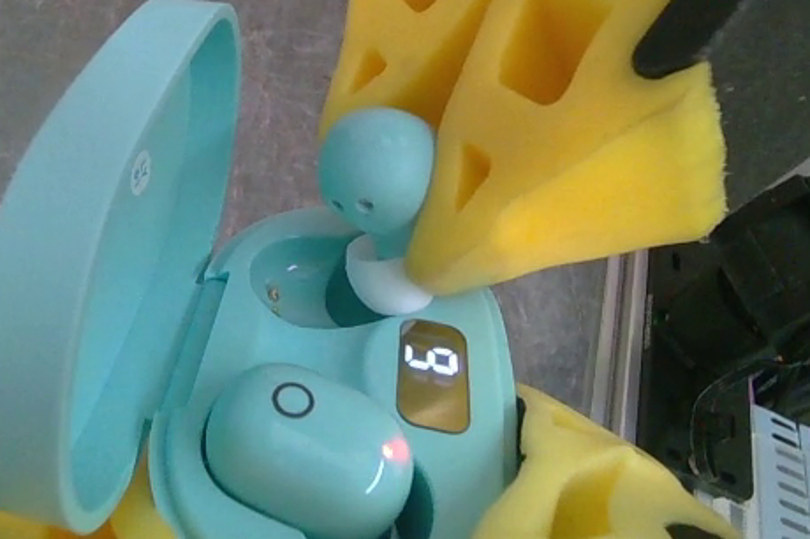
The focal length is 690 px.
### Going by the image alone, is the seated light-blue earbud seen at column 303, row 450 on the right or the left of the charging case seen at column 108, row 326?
right

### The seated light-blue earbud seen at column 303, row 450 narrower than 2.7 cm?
yep

